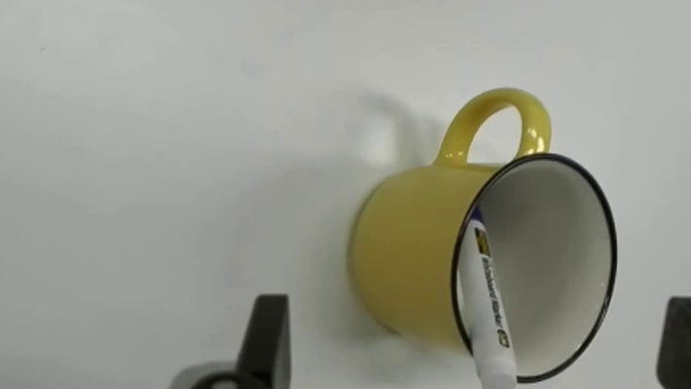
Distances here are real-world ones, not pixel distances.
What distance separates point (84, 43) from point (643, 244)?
366 mm

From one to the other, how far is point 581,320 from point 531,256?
0.04m

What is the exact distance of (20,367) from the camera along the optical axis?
0.26 m

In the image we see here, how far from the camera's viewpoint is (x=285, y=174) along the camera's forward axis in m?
0.32

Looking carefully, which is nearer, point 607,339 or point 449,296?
point 449,296

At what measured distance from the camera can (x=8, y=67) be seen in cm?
25.9

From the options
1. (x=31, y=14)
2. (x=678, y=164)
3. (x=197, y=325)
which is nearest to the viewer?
(x=31, y=14)

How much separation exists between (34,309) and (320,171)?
13.6 centimetres

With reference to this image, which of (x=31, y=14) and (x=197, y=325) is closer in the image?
(x=31, y=14)

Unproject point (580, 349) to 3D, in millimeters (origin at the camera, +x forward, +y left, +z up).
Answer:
(300, -103, -68)

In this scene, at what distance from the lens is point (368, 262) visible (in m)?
0.32

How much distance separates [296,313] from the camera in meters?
0.33

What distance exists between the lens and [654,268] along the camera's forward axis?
0.47 m

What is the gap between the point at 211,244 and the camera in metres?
0.30

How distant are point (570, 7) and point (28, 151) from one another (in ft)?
1.00

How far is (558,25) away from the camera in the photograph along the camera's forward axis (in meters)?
0.41

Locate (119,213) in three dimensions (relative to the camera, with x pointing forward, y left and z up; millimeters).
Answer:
(281, 91, -8)

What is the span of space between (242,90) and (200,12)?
3.6 centimetres

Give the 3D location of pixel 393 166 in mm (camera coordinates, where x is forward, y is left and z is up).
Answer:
(351, -24, 14)

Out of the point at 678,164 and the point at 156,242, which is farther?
the point at 678,164

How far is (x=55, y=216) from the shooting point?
0.879 feet

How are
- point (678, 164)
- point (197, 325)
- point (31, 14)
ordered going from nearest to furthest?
point (31, 14) < point (197, 325) < point (678, 164)

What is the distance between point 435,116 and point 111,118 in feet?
0.54
